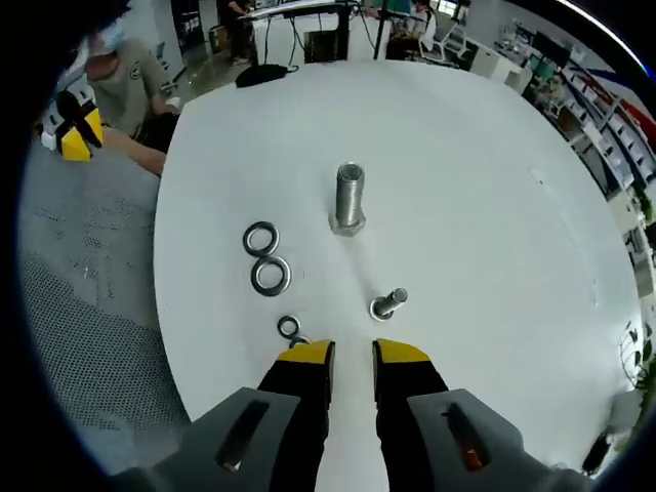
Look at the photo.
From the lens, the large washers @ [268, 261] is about 18.1 centimeters away.
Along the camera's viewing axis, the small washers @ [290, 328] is 16.0 centimeters out.
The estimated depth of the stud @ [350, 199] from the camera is 15.7 centimeters.
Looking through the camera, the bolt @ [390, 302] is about 12.8 centimeters away.
